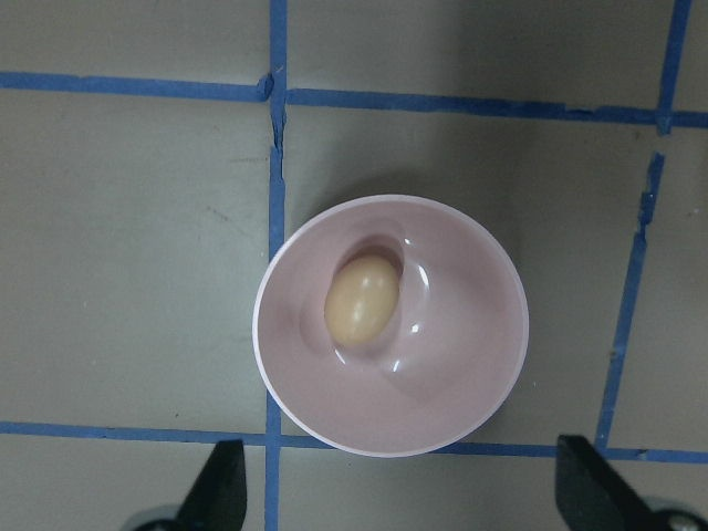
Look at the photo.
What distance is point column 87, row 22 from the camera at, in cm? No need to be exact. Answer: It's about 30 cm away.
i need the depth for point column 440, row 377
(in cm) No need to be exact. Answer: Approximately 33 cm.
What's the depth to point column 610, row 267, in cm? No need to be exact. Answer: Estimated at 34 cm.
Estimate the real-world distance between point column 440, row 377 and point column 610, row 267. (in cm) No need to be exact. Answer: That's roughly 14 cm.
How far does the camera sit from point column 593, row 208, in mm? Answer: That's 332 mm.
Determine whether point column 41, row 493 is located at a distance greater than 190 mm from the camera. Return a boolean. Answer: True
